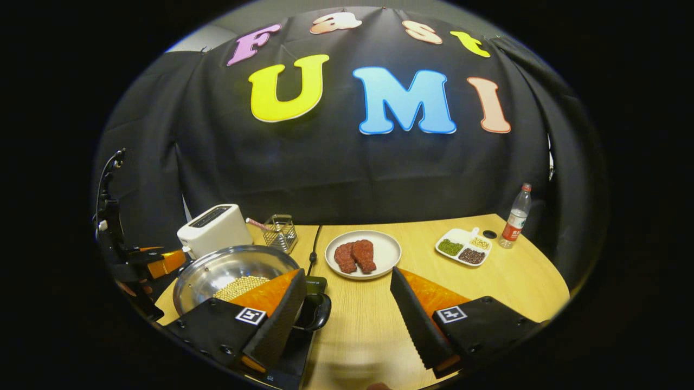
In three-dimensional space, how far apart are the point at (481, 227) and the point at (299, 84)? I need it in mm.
They're about 900 millimetres apart.
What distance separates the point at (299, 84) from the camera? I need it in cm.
Somewhere near 49.1 centimetres.
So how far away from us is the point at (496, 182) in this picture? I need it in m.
0.548 metres from the camera.
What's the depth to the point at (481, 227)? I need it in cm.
50.2 centimetres from the camera.
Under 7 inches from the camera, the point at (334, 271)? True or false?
false
